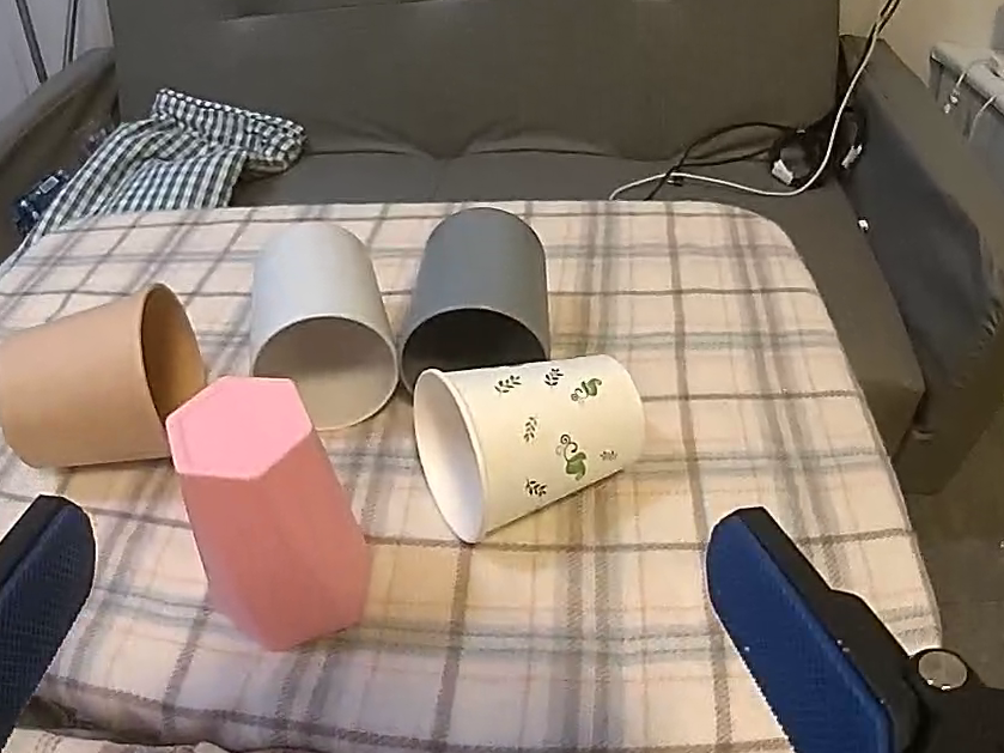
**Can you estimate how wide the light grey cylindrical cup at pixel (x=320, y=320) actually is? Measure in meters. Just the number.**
0.066

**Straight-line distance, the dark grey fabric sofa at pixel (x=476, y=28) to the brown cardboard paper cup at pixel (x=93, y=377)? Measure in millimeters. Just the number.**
857

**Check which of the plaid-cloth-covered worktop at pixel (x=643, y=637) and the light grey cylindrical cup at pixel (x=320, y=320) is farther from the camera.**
light grey cylindrical cup

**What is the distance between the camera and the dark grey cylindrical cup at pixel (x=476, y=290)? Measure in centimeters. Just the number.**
33.8

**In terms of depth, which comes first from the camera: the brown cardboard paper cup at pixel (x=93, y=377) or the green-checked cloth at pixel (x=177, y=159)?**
brown cardboard paper cup

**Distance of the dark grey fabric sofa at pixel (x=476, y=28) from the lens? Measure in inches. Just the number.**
39.9

